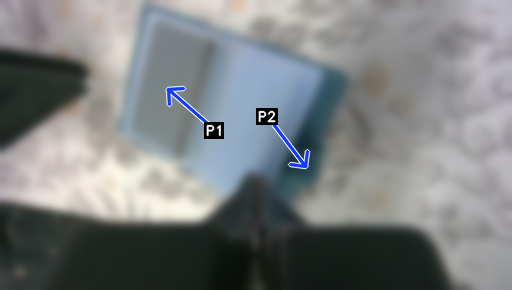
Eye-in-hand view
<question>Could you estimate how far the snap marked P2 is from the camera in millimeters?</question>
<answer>153 mm</answer>
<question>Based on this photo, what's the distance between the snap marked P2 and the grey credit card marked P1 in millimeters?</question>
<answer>109 mm</answer>
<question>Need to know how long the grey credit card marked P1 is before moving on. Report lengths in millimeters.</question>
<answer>84 mm</answer>
